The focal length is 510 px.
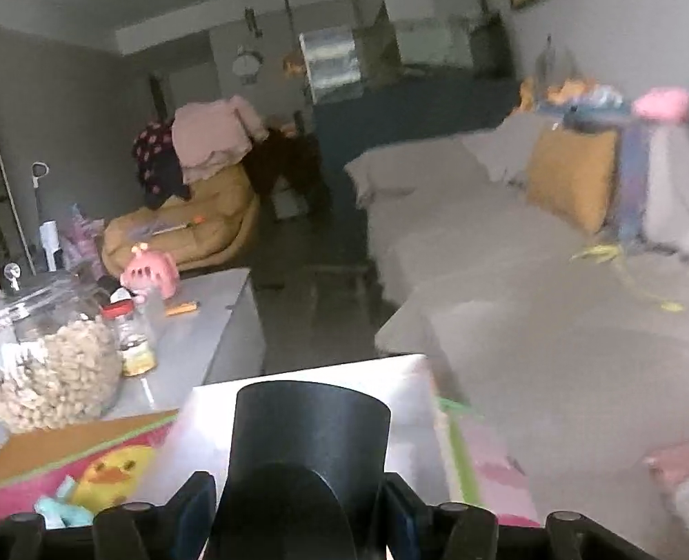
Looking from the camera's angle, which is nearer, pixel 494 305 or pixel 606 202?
pixel 494 305

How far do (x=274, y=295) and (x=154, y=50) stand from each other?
12.524 feet

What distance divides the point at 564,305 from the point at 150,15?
5186 mm

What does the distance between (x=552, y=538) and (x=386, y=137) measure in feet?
7.356

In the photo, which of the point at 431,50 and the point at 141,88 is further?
the point at 141,88

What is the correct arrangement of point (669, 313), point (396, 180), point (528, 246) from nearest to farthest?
1. point (669, 313)
2. point (528, 246)
3. point (396, 180)

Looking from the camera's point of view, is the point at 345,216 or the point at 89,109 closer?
the point at 345,216

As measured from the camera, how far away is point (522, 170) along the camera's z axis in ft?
5.970

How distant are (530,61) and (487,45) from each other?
0.348 meters

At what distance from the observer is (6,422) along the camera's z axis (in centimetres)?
69.0

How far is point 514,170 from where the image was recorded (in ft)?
6.156

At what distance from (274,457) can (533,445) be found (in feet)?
1.422

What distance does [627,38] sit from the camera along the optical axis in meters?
1.266

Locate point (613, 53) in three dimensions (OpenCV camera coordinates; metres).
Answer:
(0.865, -0.755, 1.376)

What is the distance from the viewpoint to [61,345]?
74.8 cm

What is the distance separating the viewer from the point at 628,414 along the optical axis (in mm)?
477

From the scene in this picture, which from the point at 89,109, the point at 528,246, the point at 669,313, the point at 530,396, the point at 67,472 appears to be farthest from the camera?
the point at 89,109

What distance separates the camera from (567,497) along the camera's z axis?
1.291 ft

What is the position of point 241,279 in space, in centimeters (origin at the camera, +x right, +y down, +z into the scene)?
(-29.5, -0.4, 145.6)

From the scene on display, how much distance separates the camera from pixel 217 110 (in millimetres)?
2552

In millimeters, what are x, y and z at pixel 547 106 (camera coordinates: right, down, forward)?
(712, -623, 1634)

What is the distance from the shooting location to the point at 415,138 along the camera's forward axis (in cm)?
221.3

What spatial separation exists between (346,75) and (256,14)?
123.71 inches
